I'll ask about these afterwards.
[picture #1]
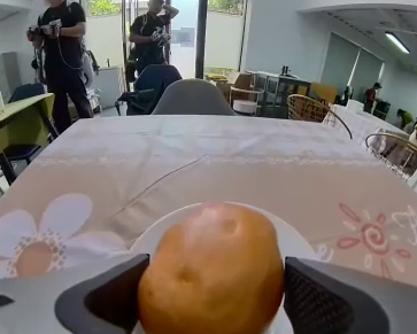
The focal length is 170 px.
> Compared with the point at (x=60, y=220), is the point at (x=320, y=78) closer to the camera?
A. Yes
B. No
B
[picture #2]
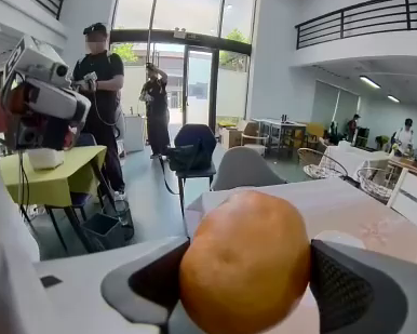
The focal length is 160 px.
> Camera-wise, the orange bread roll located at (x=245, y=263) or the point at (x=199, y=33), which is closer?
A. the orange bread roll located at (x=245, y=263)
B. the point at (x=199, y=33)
A
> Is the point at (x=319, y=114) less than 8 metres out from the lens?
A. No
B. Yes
B
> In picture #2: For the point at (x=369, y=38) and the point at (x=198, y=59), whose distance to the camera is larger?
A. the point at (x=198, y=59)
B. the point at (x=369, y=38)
A
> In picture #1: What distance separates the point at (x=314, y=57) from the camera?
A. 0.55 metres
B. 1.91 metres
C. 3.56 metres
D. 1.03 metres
C
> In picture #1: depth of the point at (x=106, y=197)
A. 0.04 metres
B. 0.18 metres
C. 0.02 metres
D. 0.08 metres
B
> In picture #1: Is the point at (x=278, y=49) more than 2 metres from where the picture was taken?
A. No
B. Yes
B
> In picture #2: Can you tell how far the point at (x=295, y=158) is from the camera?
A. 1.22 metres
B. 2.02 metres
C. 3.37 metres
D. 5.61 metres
C
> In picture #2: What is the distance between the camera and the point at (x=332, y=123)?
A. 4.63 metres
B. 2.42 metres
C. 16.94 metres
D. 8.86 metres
A
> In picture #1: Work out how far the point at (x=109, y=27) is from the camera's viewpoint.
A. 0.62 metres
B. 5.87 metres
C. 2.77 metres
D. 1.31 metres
C
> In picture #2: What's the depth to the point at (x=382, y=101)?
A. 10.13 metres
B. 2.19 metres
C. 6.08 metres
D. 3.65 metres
D
